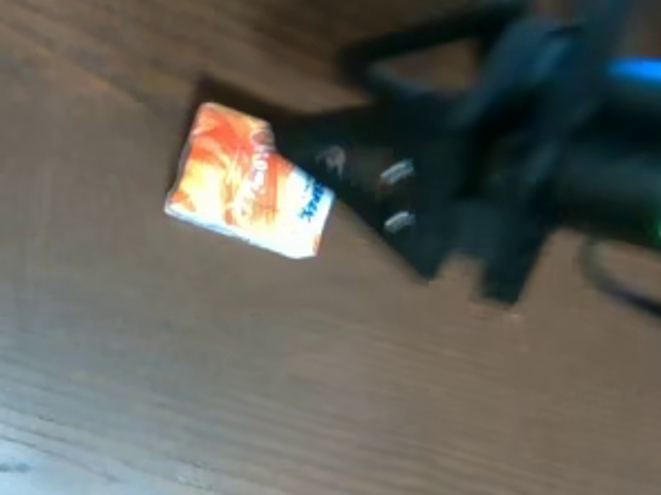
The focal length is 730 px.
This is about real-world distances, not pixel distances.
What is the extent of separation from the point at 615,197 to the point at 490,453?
212mm

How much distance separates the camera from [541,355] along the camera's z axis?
1.362 feet

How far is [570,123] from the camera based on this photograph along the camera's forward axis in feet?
0.77

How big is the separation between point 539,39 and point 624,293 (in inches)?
9.01

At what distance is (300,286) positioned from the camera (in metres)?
0.38

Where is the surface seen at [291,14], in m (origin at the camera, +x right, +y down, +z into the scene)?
(-0.021, -0.117, 0.373)

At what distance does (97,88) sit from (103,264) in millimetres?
86

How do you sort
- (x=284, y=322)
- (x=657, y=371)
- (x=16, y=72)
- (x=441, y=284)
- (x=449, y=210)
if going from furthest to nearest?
(x=657, y=371) > (x=441, y=284) > (x=284, y=322) > (x=16, y=72) > (x=449, y=210)

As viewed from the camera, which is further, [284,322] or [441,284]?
[441,284]

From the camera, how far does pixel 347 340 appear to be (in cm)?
38.2

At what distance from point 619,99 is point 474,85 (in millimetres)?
44

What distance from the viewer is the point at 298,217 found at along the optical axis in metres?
0.34

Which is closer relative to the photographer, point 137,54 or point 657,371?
point 137,54

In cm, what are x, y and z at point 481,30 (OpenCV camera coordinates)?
(5.4, -8.1, 28.6)

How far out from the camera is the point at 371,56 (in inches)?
12.70

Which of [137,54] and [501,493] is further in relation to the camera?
[501,493]

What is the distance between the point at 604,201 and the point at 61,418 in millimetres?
257

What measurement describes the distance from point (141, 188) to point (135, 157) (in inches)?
0.61

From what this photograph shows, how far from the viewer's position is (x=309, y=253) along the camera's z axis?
0.35 meters

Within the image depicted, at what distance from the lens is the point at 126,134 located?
349 millimetres

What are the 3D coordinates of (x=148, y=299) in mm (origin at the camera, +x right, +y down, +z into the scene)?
(-91, 26, 352)

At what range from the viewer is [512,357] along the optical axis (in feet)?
1.34

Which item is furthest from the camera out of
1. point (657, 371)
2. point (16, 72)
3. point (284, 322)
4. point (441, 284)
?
point (657, 371)
